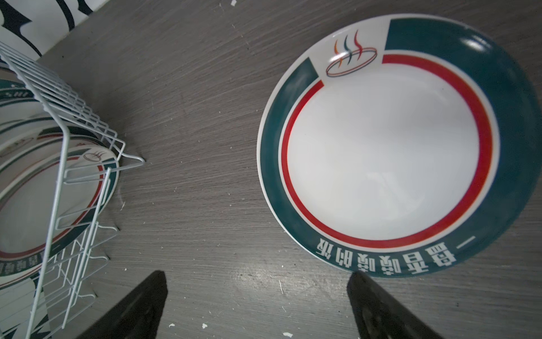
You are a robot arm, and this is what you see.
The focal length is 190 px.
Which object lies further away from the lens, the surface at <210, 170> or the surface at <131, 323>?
The surface at <210, 170> is further.
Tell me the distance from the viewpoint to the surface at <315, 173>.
Maybe 18.4 cm.
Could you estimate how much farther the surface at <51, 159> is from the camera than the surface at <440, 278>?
By about 5.3 cm.
